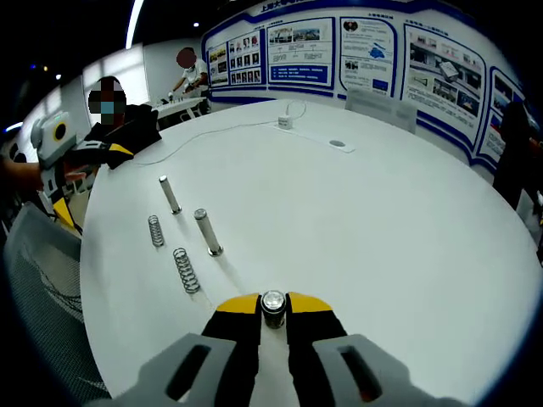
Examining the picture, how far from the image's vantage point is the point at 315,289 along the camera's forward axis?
152 millimetres

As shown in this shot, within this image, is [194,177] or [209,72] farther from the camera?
[209,72]

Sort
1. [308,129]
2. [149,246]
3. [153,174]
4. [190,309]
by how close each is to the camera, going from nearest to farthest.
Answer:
[190,309] → [149,246] → [153,174] → [308,129]

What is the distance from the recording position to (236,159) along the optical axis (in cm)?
34.6

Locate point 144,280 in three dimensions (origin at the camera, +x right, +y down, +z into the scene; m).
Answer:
(-0.146, 0.079, 0.151)

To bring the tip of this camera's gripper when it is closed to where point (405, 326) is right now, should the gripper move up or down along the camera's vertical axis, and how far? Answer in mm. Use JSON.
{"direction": "down", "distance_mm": 50}

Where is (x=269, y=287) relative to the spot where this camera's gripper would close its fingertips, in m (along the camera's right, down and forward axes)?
(-0.009, 0.010, 0.031)

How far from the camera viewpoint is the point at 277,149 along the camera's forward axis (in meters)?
0.376

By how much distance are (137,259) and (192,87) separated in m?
2.819

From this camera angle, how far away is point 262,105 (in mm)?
835

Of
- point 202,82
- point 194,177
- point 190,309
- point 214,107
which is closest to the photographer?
point 190,309

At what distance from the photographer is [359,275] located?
15.9cm

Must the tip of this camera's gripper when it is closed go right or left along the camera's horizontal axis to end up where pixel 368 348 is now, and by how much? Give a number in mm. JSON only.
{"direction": "right", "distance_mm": 31}

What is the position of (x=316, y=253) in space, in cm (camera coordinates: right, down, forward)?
(4.4, 4.6, 18.3)

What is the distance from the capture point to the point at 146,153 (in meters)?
0.438

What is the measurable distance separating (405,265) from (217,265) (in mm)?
212

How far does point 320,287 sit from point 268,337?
0.066 m

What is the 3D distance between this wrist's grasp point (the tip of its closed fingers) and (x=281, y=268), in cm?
4.5

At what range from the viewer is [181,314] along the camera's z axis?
0.130m

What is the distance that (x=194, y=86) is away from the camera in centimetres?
197.7

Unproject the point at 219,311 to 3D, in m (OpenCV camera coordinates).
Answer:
(-0.027, 0.050, 0.075)

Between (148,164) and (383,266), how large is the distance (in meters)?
0.529

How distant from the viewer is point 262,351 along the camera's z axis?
11.0 centimetres

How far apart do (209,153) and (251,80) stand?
123.87 inches

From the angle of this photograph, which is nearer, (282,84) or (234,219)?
(234,219)

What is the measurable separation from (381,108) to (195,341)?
110.8 cm

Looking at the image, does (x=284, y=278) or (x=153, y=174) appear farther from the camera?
(x=153, y=174)
